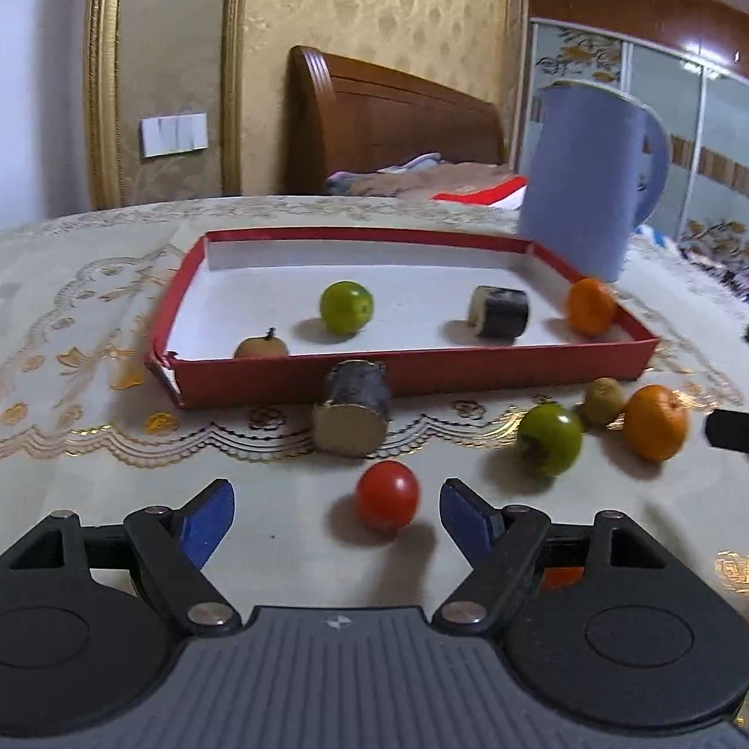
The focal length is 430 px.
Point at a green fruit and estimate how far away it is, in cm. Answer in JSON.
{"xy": [346, 307], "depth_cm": 26.2}
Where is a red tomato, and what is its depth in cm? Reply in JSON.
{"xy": [388, 496], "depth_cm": 15.4}
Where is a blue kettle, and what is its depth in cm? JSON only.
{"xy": [582, 179], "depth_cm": 38.9}
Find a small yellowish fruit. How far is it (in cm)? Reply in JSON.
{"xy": [603, 401], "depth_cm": 21.2}
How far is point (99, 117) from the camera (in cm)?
64.3
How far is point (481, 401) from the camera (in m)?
0.231
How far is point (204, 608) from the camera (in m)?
0.060
